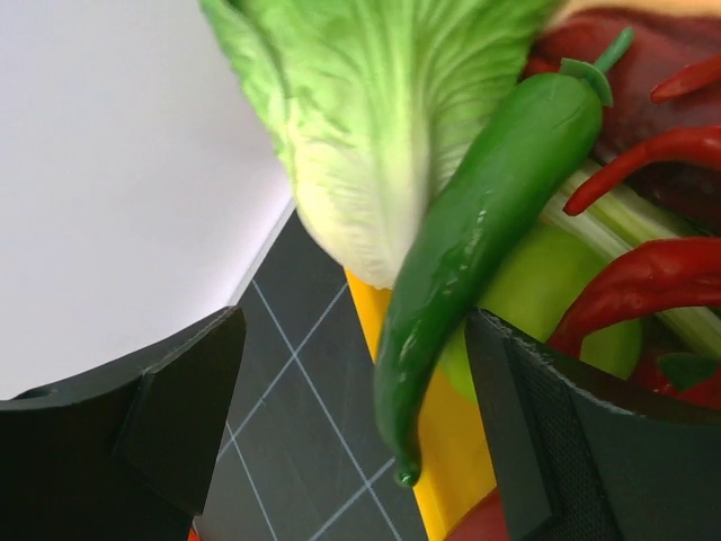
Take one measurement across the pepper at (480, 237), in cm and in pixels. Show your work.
True size ~ 2.8 cm
Opposite edges: (428, 210), (510, 253)
Apparent size = sqrt((510 - 428)**2 + (253 - 210)**2) = 93 px
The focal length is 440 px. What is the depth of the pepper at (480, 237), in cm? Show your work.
Distance from the camera = focal length * true size / apparent size = 440 * 2.8 / 93 = 13.2 cm
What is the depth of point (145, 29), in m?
0.24
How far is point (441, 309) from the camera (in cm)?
13.2
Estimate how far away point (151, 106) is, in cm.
26.8
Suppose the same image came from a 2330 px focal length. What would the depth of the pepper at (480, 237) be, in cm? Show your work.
Distance from the camera = focal length * true size / apparent size = 2330 * 2.8 / 93 = 70.2 cm
